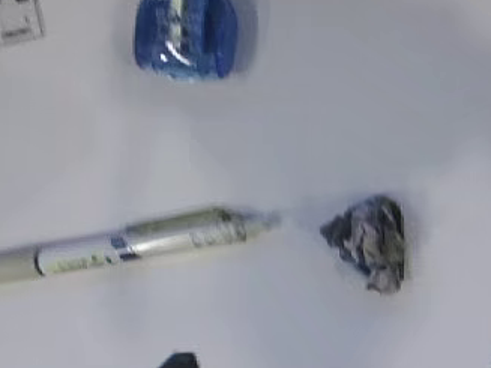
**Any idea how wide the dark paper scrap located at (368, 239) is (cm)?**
3.2 centimeters

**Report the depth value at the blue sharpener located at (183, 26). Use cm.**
27.5 centimeters

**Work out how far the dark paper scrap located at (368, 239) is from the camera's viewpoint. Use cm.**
26.4 centimeters

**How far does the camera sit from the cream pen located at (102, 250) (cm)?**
29.2 centimeters

